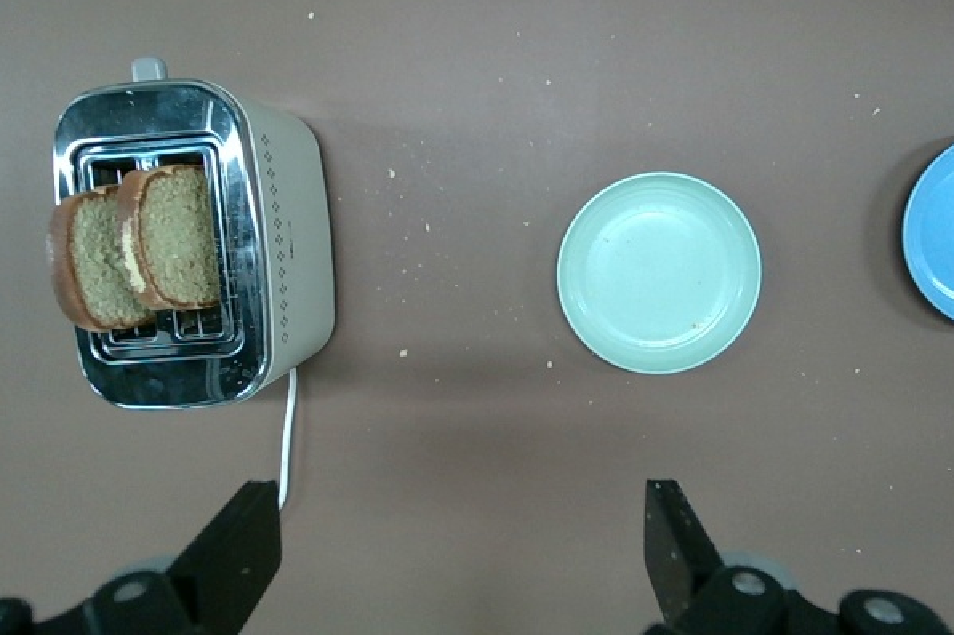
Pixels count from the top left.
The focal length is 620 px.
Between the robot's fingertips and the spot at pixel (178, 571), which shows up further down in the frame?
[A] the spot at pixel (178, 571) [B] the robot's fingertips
A
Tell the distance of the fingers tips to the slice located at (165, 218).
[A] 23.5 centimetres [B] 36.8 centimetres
B
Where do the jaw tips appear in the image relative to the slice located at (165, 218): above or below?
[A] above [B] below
B
